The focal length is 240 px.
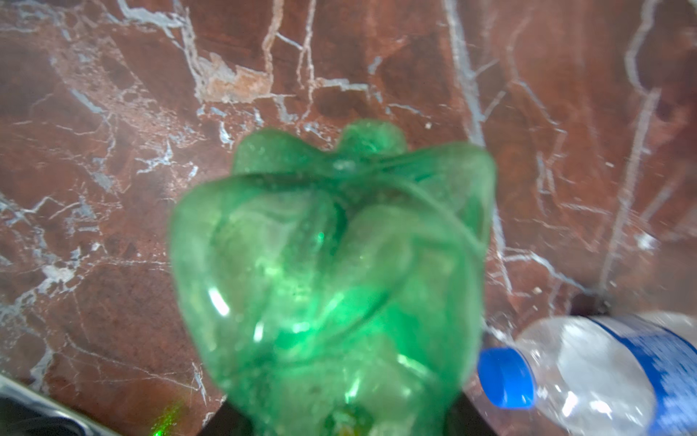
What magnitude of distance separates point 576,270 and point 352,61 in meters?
0.193

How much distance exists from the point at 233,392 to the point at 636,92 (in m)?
0.235

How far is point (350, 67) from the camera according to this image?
119mm

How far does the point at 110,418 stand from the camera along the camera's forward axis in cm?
16.0

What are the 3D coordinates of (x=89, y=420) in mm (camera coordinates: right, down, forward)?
(-167, 123, 158)

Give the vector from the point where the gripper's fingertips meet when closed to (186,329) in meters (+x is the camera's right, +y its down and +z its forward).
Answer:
(-0.096, 0.013, 0.054)

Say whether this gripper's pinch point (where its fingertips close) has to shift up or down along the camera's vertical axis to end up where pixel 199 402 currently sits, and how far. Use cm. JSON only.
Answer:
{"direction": "down", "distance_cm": 6.5}

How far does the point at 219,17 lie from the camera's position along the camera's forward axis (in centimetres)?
10.9

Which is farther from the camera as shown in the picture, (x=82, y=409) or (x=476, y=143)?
(x=82, y=409)

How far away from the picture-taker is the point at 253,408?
0.067 m

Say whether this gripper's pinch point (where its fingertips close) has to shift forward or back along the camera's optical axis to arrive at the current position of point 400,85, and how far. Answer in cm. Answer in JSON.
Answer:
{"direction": "forward", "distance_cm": 3.0}

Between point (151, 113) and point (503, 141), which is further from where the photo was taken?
point (503, 141)

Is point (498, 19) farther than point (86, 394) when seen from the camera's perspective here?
No

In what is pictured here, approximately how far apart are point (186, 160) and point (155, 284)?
7.0cm

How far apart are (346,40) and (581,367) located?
210mm

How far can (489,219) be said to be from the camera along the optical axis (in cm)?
14.9

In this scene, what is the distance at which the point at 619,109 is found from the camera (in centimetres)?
13.9

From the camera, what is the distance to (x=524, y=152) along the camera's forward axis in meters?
0.140

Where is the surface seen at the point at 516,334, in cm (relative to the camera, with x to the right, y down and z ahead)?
(12.3, 7.9, 17.7)

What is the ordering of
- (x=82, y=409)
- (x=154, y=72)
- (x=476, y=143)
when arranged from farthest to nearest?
(x=82, y=409)
(x=476, y=143)
(x=154, y=72)

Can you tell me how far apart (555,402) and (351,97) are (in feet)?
0.646

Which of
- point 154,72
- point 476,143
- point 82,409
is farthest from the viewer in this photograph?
point 82,409

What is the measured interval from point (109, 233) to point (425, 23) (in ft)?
0.621

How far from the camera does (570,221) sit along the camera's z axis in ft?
0.510

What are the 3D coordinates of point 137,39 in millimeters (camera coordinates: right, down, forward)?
(-93, -73, 108)

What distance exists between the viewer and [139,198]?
0.126 meters

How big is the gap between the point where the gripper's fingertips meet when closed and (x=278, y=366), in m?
0.031
